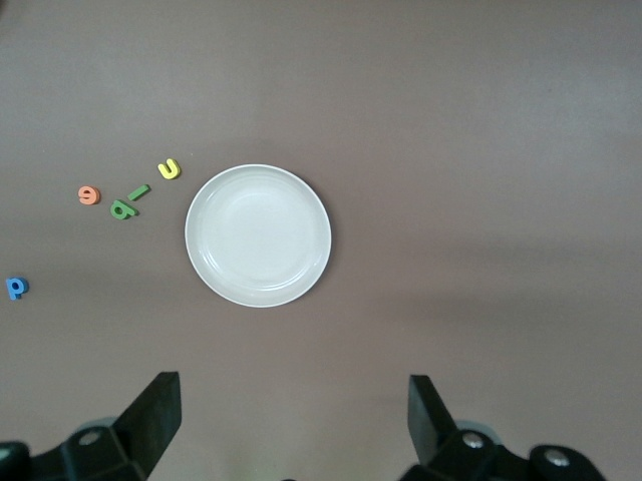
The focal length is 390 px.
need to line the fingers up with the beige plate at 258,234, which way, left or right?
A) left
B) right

A) left

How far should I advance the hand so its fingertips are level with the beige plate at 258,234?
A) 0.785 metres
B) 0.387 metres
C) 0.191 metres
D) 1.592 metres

B) 0.387 metres

